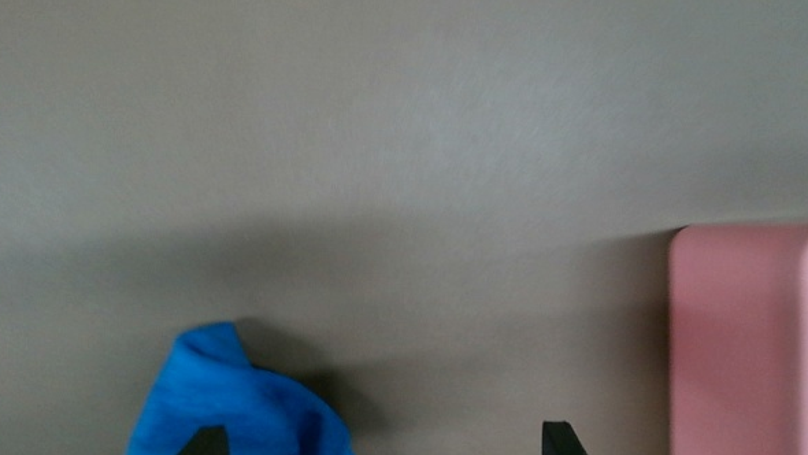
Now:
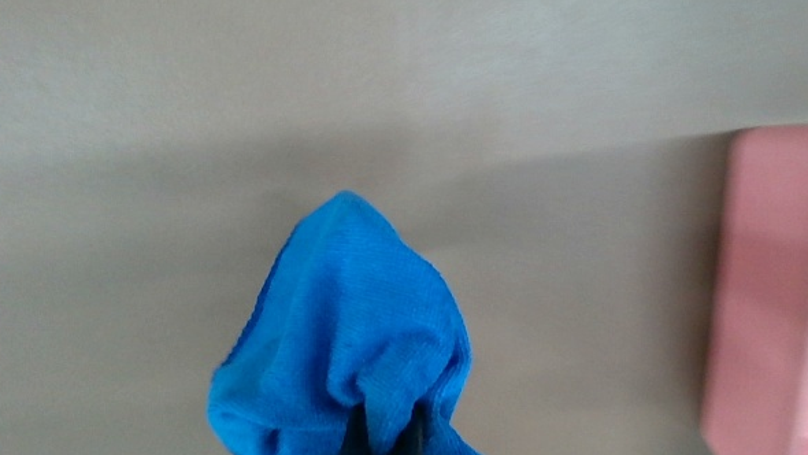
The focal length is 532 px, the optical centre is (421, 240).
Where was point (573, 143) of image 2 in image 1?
[480, 247]
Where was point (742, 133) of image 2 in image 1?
[682, 230]
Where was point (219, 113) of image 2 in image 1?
[28, 223]
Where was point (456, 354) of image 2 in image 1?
moved
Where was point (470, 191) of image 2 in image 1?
[357, 311]
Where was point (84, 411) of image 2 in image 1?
out of view
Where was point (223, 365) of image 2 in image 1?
moved
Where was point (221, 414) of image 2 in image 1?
moved
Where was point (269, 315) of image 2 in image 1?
moved
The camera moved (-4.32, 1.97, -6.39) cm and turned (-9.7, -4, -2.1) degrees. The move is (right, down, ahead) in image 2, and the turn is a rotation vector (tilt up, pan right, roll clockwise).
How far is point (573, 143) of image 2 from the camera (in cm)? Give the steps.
In image 1: (480, 247)
Lens distortion: small
With the camera's turn undone = (480, 247) rotated by (9.7, 4, 2.1) degrees = (520, 159)
Parallax in x = 520 - 573 = -53 px
Pixels from centre = 520 - 421 = 99 px
Depth = (focal length * move right - pixels from centre * move ahead) / parallax = (532 * (-4.32) - 99 * (-6.39)) / (-53) = (-2298.24 - (-632.61)) / (-53) = -1665.63 / (-53) = 31.4 cm
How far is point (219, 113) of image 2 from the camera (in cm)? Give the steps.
In image 1: (28, 223)
Lens distortion: small
With the camera's turn undone = (28, 223) rotated by (9.7, 4, 2.1) degrees = (78, 121)
Parallax in x = 78 - 219 = -141 px
Pixels from centre = 78 - 421 = -343 px
Depth = (focal length * move right - pixels from centre * move ahead) / parallax = (532 * (-4.32) - (-343) * (-6.39)) / (-141) = (-2298.24 - 2191.77) / (-141) = -4490.01 / (-141) = 31.8 cm
